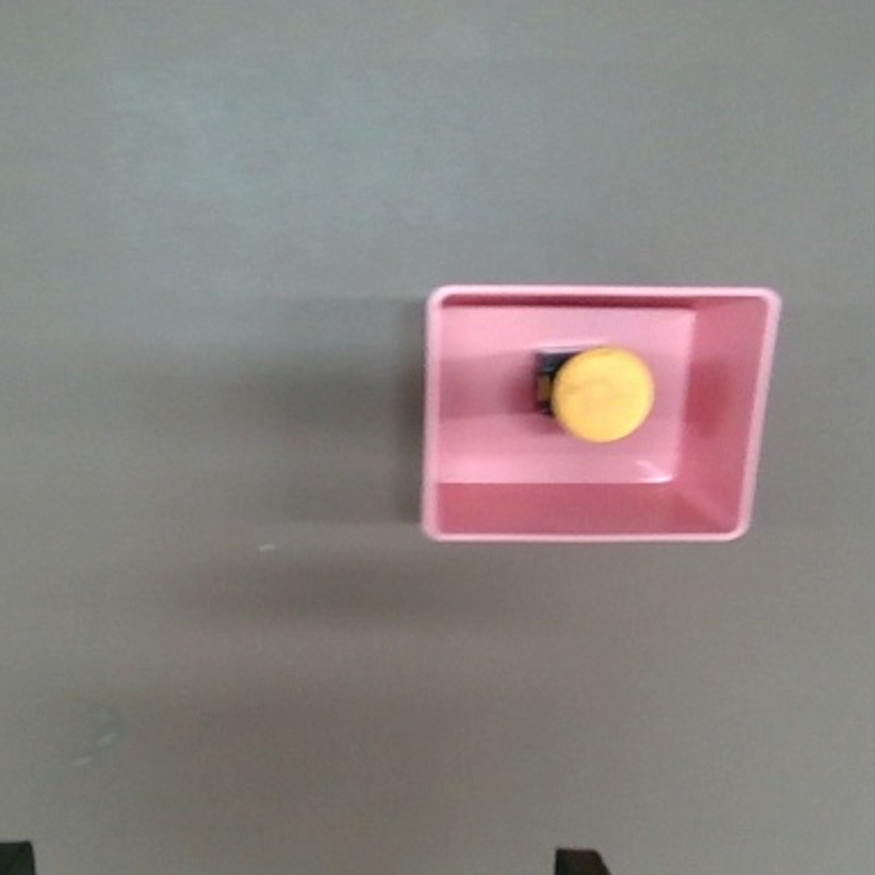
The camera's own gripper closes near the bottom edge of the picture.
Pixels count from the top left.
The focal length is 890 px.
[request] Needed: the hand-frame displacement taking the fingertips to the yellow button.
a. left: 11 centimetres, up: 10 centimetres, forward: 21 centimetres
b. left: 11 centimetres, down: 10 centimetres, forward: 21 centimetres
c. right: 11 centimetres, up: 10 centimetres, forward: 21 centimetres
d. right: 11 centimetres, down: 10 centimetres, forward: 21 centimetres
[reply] c
